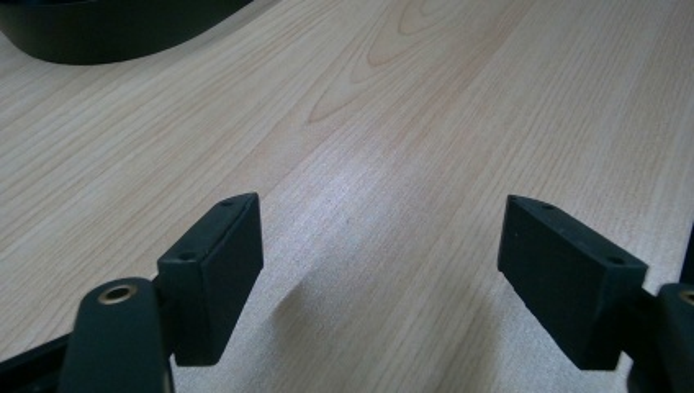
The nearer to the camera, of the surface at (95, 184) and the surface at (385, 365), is the surface at (385, 365).
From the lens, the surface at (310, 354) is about 105 mm away.
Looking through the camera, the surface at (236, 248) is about 80 mm away.
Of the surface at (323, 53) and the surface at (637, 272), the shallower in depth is the surface at (637, 272).
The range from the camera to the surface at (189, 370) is 97 mm.
